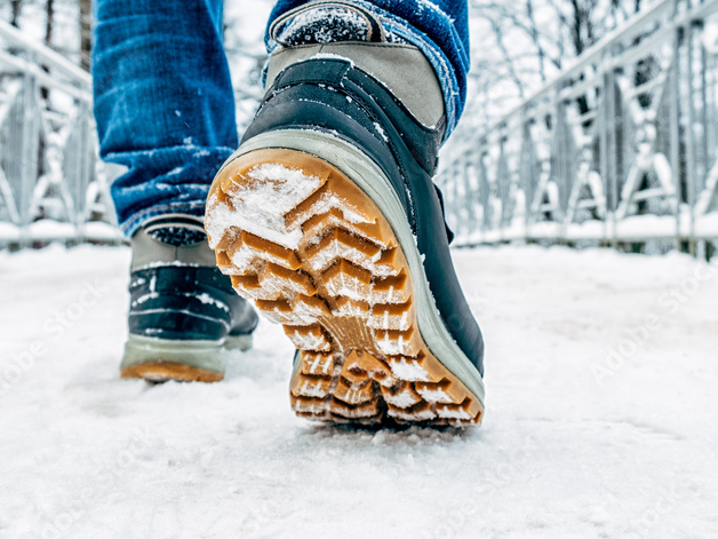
Measure the spot at pixel (x=352, y=81) to the cuffed jean hem at (x=407, y=38), straight line. No need to be exact. 5 centimetres
Report the depth value at the spot at pixel (x=352, y=81). No need to be exact. 59 centimetres
Can you tell how far the winter boot at (x=349, y=228) is from the camera? No need to be exact. 53 centimetres
is the spot at pixel (x=145, y=279) behind the spot at pixel (x=281, y=181) depth-wise
(yes/no) yes
distance camera the cuffed jean hem at (x=407, y=38)
No need to be exact. 62 centimetres
80 centimetres: is the rubber outsole at (x=330, y=290) farther than that from the camera? (yes/no) no
What distance is the spot at pixel (x=261, y=242) from the camera at? No need to be exact. 54 centimetres
